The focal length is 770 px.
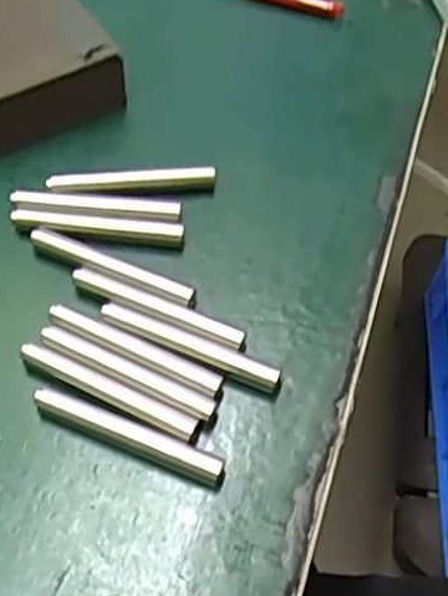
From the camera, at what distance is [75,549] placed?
0.199 metres

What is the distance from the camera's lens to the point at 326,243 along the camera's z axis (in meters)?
0.259

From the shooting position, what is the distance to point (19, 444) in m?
0.215

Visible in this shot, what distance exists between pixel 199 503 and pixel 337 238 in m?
0.103

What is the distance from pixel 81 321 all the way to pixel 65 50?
0.101 metres

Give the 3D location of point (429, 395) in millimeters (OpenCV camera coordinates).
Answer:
(250, 121, 965)

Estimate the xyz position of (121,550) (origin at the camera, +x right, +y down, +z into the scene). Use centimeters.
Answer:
(-2.7, 6.8, 19.9)

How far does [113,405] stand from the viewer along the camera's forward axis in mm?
218

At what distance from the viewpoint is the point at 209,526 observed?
8.04 inches

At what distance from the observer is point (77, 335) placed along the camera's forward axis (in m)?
0.230

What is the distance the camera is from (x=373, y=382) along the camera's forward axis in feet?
3.219

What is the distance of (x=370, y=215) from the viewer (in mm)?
268

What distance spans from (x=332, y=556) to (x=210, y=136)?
692 mm

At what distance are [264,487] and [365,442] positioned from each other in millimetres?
759

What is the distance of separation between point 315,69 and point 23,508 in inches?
7.99

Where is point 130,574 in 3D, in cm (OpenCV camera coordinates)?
(-2.5, 7.3, 19.6)

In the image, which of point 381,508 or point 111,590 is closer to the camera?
point 111,590

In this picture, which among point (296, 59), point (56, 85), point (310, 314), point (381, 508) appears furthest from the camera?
point (381, 508)

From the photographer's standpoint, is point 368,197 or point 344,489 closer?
point 368,197

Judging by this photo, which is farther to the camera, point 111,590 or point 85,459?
point 85,459

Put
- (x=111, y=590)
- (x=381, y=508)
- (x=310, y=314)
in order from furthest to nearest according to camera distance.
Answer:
(x=381, y=508)
(x=310, y=314)
(x=111, y=590)

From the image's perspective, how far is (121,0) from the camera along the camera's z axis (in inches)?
12.89

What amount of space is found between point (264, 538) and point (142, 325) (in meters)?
0.073
